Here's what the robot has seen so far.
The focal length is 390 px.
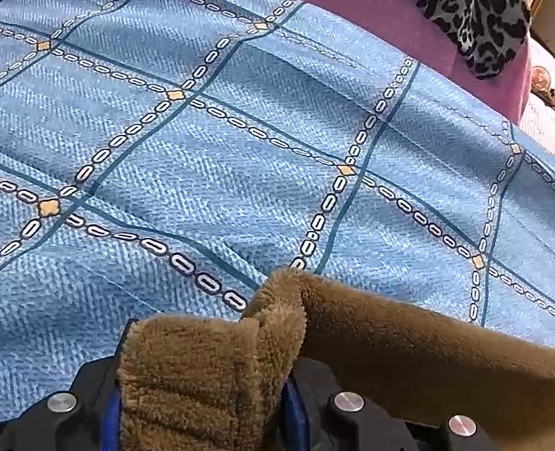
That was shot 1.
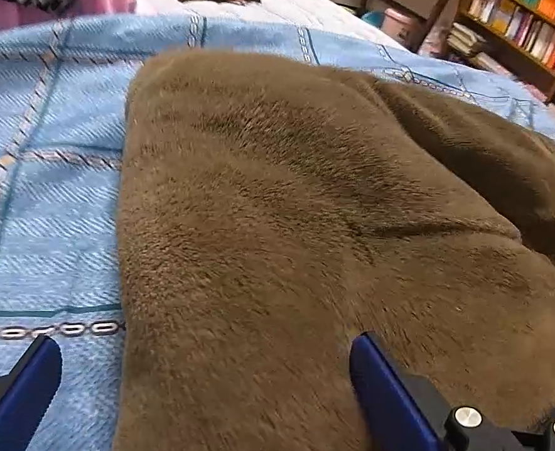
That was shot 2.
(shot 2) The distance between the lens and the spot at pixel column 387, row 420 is 0.09 m.
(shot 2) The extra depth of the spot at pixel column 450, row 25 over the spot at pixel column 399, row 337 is 1.93 m.
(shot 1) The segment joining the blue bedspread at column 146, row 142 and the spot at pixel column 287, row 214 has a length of 0.09 m.
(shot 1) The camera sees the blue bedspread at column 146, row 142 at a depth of 0.22 m.
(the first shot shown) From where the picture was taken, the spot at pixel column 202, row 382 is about 0.08 m away.
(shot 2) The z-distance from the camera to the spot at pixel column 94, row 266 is 0.18 m.
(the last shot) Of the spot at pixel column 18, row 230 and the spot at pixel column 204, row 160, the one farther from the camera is the spot at pixel column 18, row 230.
